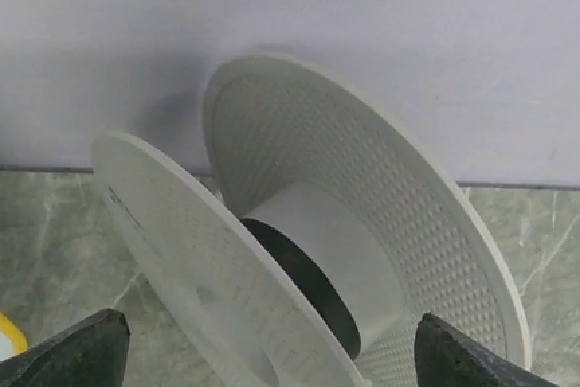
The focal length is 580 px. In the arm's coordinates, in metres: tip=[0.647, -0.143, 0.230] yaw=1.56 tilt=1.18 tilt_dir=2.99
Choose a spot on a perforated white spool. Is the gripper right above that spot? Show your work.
Perforated white spool: pixel (383, 176)
Spot straight below the gripper: (165, 372)
Offset right in the picture ≈ 0.050 m
Offset up in the picture ≈ 0.060 m
Picture right, in the arm's axes = (cos(yaw), sin(yaw)) = (cos(1.56), sin(1.56)) = (0.011, 1.000)
Picture up, in the arm's axes = (-sin(yaw), cos(yaw)) = (-1.000, 0.011)
Move = offset right × picture right + offset up × picture up = 0.050 × (0.011, 1.000) + 0.060 × (-1.000, 0.011) = (-0.059, 0.051) m
Target = tip + move = (0.647, -0.143) + (-0.059, 0.051) = (0.588, -0.092) m
Length of the move = √((-0.059)² + 0.051²) = 0.078 m
Lined up (within 0.02 m)? 0.078 ≥ 0.02, so no
